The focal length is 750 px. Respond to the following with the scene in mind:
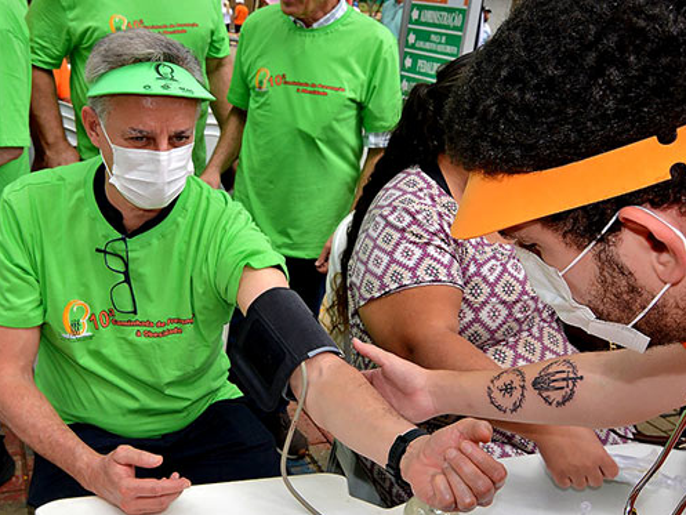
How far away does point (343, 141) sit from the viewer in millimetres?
3458

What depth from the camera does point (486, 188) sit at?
1089 mm

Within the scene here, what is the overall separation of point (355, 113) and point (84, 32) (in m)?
1.26

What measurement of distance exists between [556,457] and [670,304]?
772 mm

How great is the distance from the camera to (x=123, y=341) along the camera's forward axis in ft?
6.16

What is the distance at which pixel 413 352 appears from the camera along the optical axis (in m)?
2.02

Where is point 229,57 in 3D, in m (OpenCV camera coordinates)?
(-0.57, -1.00, 3.70)

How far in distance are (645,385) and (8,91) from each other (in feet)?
6.96

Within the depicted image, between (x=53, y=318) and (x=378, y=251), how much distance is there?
87 centimetres

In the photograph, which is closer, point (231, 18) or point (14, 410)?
point (14, 410)

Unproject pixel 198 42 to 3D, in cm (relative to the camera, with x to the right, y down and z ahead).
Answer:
(-66, -98, 333)

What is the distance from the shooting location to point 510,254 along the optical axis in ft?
6.79

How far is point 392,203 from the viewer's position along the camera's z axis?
2.07m

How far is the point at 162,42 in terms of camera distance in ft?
6.30

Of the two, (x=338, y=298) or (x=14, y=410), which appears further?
(x=338, y=298)

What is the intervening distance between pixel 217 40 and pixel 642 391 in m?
2.58

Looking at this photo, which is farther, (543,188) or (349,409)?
(349,409)

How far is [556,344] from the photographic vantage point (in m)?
2.12

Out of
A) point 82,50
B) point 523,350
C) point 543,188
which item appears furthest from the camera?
point 82,50

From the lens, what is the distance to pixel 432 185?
6.95 ft

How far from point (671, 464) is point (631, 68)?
136 centimetres

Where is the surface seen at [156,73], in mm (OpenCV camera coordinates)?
(-469, -461, 1830)

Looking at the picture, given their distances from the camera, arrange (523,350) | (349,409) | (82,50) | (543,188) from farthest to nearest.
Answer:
(82,50) > (523,350) > (349,409) > (543,188)
